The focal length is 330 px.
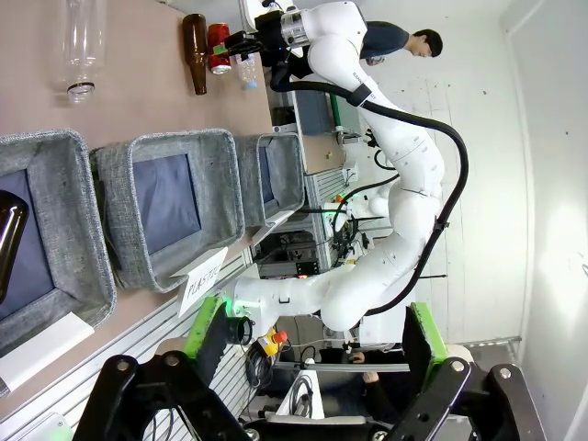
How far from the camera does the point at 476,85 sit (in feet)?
9.404

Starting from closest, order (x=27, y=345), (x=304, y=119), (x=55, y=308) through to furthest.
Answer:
1. (x=27, y=345)
2. (x=55, y=308)
3. (x=304, y=119)

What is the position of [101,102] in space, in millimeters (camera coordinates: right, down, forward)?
(-307, -195, 444)

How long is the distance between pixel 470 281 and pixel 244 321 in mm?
3283

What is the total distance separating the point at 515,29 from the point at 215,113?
3421 mm

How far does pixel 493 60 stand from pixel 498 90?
33.1 cm

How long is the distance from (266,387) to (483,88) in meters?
3.342

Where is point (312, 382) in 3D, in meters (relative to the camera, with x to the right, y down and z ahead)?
(0.077, 0.656, 1.288)

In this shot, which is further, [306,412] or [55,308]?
[306,412]

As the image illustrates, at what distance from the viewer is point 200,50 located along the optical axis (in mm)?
634

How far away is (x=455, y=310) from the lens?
353.4 centimetres

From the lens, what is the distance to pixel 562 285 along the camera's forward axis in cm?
240.8

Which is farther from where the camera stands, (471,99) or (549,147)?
(471,99)

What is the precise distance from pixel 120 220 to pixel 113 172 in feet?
0.213

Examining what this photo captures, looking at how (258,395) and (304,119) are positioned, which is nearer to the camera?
(258,395)

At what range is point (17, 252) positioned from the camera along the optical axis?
0.304 m

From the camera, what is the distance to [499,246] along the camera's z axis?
3194 mm

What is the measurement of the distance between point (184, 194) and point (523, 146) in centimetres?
352.1

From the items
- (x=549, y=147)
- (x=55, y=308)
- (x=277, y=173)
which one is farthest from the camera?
(x=549, y=147)

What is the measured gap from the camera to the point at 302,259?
7.550 ft

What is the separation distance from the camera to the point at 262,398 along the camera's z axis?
3.649 feet

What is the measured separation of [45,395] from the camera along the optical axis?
0.397 m

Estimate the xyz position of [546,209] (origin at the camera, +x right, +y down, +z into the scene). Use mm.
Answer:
(2513, -164, 2660)
